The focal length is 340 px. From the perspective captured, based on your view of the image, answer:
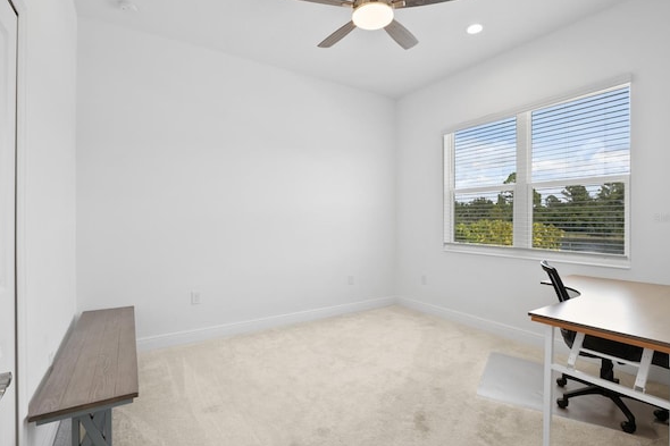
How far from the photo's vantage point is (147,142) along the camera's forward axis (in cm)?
321

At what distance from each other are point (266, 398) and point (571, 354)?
1.87 metres

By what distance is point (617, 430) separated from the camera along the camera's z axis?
6.72ft

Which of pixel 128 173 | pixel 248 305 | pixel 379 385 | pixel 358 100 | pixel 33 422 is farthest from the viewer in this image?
pixel 358 100

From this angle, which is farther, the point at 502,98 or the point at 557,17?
the point at 502,98

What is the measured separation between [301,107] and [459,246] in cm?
256

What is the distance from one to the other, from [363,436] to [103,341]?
5.84ft

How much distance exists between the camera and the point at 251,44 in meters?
3.41

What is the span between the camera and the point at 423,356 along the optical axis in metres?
3.11

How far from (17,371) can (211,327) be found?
2268 millimetres

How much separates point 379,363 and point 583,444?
1.43 m

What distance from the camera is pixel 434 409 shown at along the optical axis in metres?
2.27

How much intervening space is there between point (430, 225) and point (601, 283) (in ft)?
6.64

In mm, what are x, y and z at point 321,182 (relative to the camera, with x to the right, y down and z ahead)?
(-164, -518, 4307)

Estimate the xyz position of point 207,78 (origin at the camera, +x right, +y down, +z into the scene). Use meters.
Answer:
(-1.31, -1.49, 3.49)

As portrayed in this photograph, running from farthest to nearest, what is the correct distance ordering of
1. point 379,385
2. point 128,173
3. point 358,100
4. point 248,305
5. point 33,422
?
point 358,100, point 248,305, point 128,173, point 379,385, point 33,422

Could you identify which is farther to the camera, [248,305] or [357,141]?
[357,141]

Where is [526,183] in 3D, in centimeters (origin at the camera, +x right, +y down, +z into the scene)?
(196, -41, 353)

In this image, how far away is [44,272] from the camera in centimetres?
184

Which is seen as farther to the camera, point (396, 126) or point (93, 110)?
point (396, 126)

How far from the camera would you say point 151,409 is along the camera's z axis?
7.37 feet

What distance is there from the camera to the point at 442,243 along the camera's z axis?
433 centimetres

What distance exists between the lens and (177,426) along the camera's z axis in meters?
2.08
